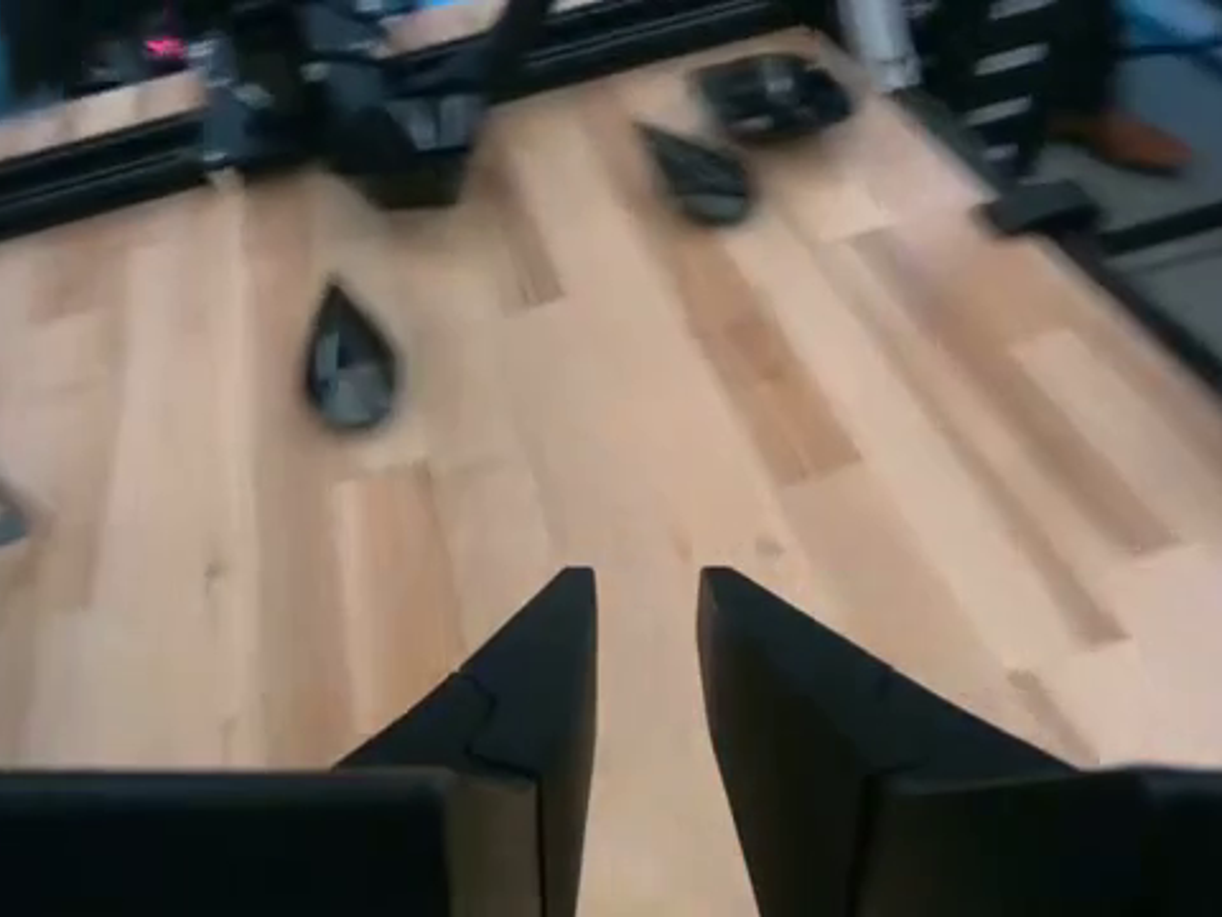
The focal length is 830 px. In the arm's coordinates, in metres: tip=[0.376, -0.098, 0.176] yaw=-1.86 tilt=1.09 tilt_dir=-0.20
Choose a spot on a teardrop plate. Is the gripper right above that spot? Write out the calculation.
Teardrop plate: pixel (350, 357)
Going straight down, the gripper lands: below the picture
Gap right in the picture ≈ -0.148 m
Gap up in the picture ≈ 0.248 m
Picture right, in the arm's axes = (cos(yaw), sin(yaw)) = (cos(-1.86), sin(-1.86)) = (-0.285, -0.958)
Picture up, in the arm's axes = (-sin(yaw), cos(yaw)) = (0.958, -0.285)
Move = gap right × picture right + gap up × picture up = -0.148 × (-0.285, -0.958) + 0.248 × (0.958, -0.285) = (0.280, 0.071) m
New position = tip + move = (0.376, -0.098) + (0.280, 0.071) = (0.656, -0.027) m
Length of the move = √(0.280² + 0.071²) = 0.289 m
Lined up (within 0.02 m)? 0.289 ≥ 0.02, so no
